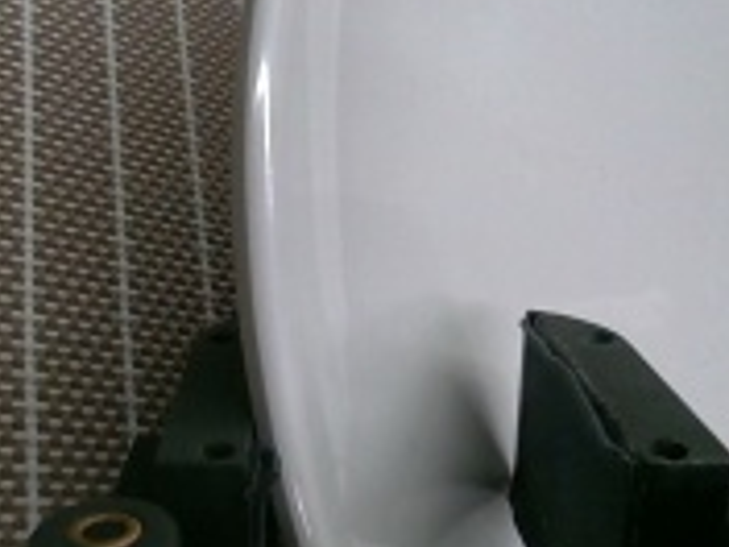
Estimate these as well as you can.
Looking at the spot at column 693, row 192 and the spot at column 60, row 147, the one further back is the spot at column 693, row 192.
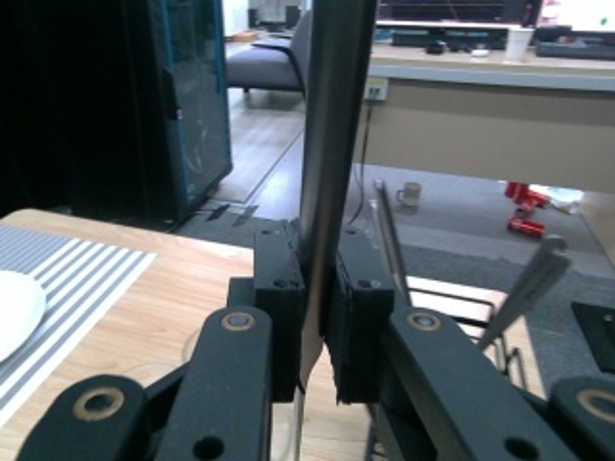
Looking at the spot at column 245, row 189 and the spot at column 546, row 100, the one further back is the spot at column 245, row 189.
